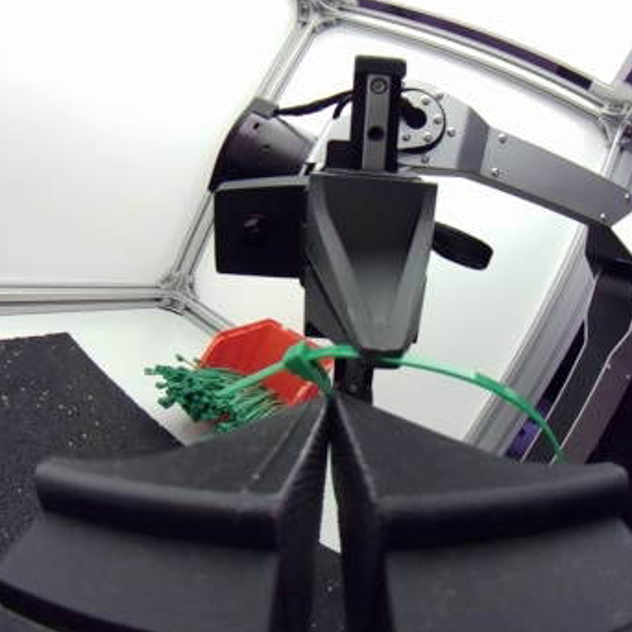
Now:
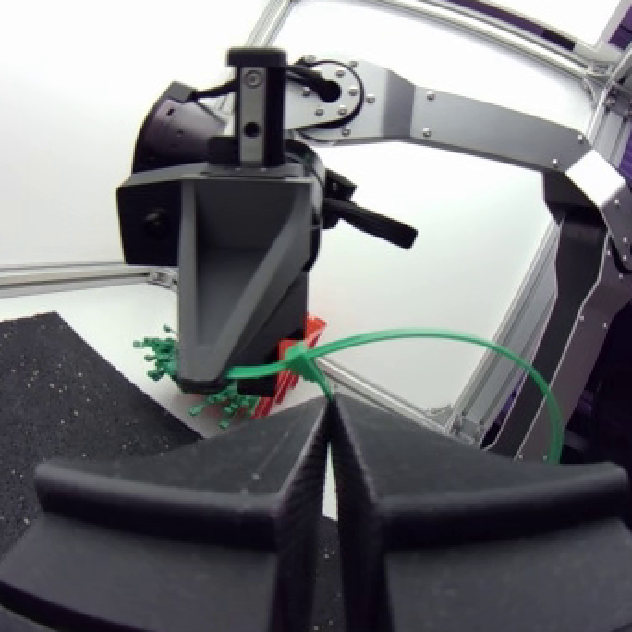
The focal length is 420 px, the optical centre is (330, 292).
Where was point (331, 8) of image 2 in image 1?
[352, 41]
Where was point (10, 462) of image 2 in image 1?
[16, 481]
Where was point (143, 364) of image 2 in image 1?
[154, 392]
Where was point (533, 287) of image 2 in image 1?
[544, 326]
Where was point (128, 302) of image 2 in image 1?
[140, 327]
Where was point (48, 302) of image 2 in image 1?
[60, 322]
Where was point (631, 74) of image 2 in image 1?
out of view
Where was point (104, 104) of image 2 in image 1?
[124, 128]
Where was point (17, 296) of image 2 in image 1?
[28, 314]
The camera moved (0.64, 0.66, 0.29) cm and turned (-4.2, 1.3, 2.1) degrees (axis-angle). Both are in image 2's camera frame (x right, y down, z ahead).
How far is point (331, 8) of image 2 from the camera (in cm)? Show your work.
Match in image 1: (352, 41)
Lens distortion: too large to triangulate
Estimated depth ≈ 76.3 cm
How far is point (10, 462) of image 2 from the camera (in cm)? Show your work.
Match in image 1: (16, 481)
Lens distortion: too large to triangulate
Estimated depth ≈ 27.2 cm
